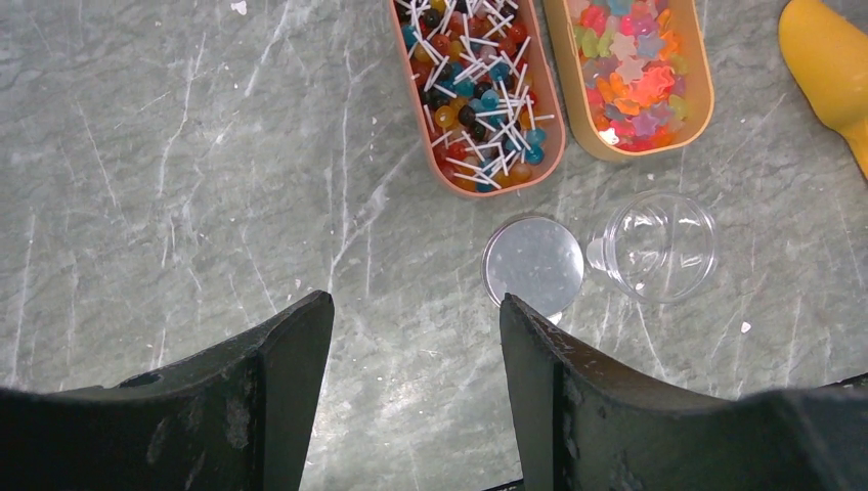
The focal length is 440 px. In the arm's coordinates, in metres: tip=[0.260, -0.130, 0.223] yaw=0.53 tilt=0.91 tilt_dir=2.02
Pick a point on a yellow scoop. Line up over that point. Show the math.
Yellow scoop: at (824, 45)
Spot straight below the gripper: (398, 273)
Error right in the image ≈ 0.347 m
Error up in the image ≈ 0.193 m
Image right, in the arm's axes = (cos(yaw), sin(yaw)) = (cos(0.53), sin(0.53)) = (0.863, 0.506)
Image up, in the arm's axes = (-sin(yaw), cos(yaw)) = (-0.506, 0.863)
Move = error right · image right + error up · image up = 0.347 · (0.863, 0.506) + 0.193 · (-0.506, 0.863) = (0.202, 0.342) m
New position = tip + move = (0.260, -0.130) + (0.202, 0.342) = (0.462, 0.212) m
Length of the move = √(0.202² + 0.342²) = 0.397 m
Lined up before the move (within 0.02 m)? 0.397 ≥ 0.02, so no
